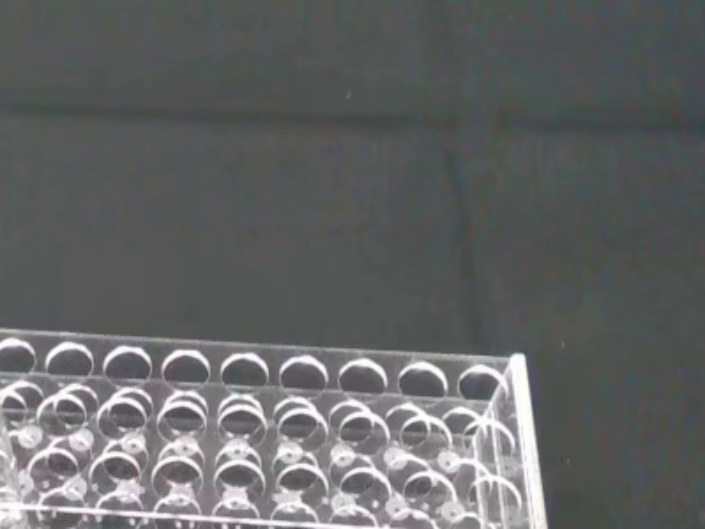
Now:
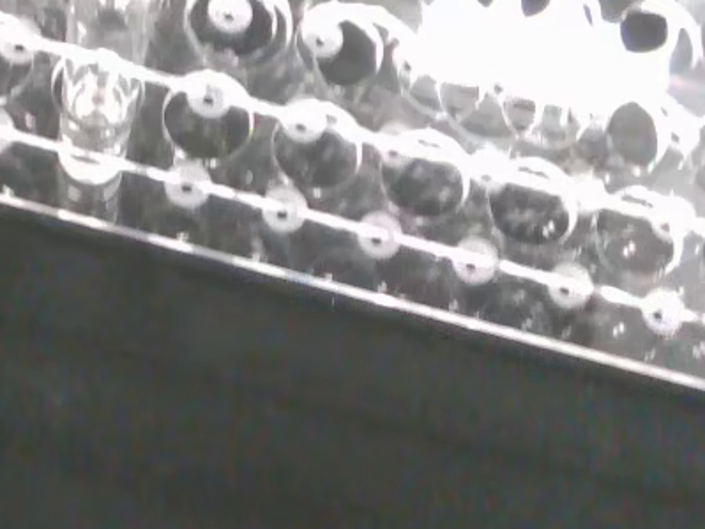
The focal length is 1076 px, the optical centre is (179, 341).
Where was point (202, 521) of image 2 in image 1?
out of view
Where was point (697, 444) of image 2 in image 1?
out of view
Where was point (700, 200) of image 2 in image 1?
[326, 499]
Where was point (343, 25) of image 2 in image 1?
[117, 458]
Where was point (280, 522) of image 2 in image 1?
out of view
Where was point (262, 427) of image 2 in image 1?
out of view
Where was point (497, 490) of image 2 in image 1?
out of view
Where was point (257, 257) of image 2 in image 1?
out of view
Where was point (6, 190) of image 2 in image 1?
out of view
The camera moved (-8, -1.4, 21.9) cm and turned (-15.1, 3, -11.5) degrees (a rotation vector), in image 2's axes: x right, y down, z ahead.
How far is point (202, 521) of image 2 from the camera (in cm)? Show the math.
Match in image 1: out of view, so can't triangulate
Depth ≈ 24.1 cm
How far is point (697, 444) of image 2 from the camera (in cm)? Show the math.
Match in image 1: out of view, so can't triangulate
Depth ≈ 26.3 cm
